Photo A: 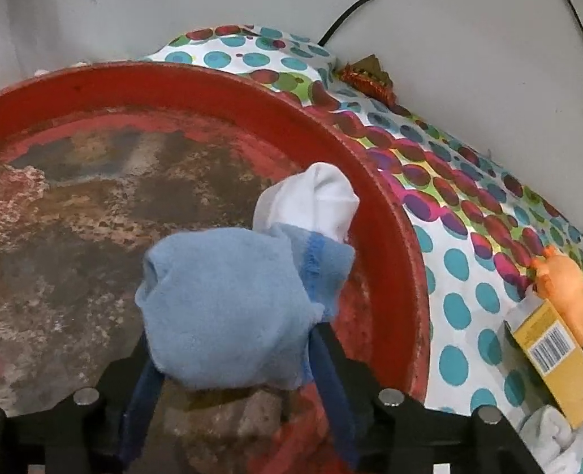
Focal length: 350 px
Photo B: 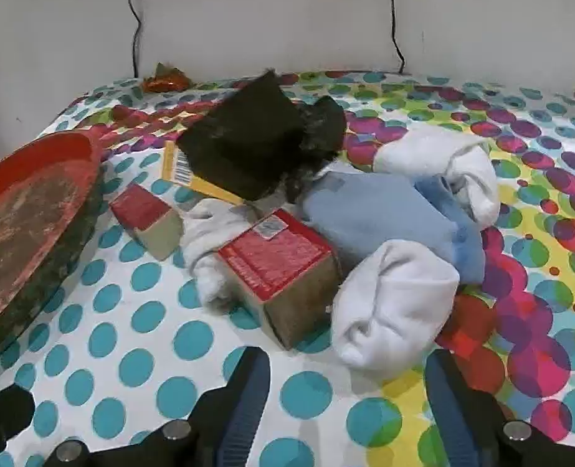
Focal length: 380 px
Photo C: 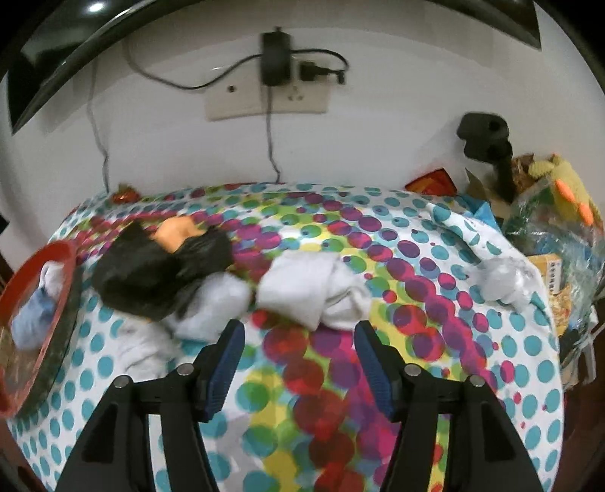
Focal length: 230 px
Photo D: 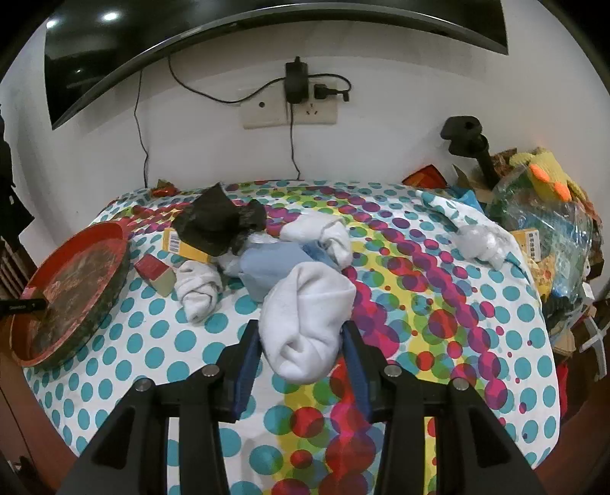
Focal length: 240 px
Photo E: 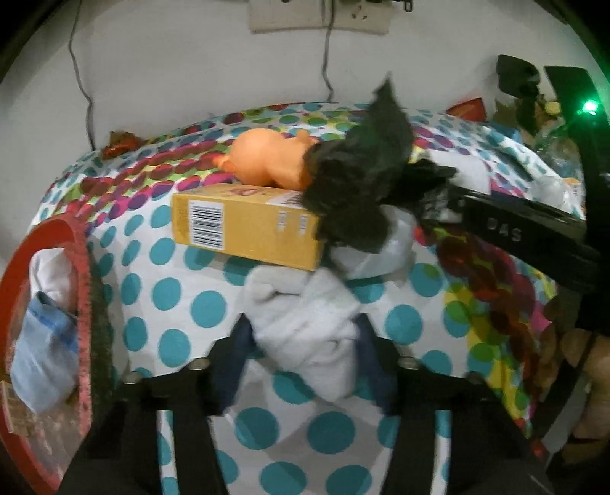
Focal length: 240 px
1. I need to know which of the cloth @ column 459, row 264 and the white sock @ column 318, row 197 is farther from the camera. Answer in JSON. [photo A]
{"answer": "cloth"}
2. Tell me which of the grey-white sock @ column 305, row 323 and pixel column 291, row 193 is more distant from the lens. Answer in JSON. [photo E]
{"answer": "pixel column 291, row 193"}
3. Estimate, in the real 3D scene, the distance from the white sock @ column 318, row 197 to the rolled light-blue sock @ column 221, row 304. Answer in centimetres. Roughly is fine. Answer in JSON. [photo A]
{"answer_cm": 8}
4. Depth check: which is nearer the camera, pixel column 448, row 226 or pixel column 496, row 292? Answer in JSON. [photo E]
{"answer": "pixel column 496, row 292"}
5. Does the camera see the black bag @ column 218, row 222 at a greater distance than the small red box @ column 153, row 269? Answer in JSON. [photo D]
{"answer": false}
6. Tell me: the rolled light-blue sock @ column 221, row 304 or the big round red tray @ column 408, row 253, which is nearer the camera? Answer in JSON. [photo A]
{"answer": "rolled light-blue sock"}
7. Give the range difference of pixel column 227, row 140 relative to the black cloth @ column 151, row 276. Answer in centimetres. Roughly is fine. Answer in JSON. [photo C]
{"answer_cm": 19}
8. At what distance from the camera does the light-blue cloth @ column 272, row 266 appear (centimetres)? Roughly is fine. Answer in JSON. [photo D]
{"answer_cm": 21}
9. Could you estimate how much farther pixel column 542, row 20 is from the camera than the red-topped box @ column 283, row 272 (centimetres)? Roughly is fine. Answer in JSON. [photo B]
{"answer_cm": 12}
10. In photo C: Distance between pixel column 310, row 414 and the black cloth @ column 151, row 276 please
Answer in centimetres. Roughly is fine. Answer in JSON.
{"answer_cm": 13}
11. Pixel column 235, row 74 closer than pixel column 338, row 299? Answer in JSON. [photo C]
{"answer": false}
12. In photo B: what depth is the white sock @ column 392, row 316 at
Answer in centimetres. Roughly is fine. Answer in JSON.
{"answer_cm": 14}
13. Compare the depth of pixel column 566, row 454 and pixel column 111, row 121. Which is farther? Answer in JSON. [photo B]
{"answer": "pixel column 111, row 121"}
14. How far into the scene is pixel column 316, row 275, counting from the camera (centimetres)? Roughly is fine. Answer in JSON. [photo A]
{"answer_cm": 13}
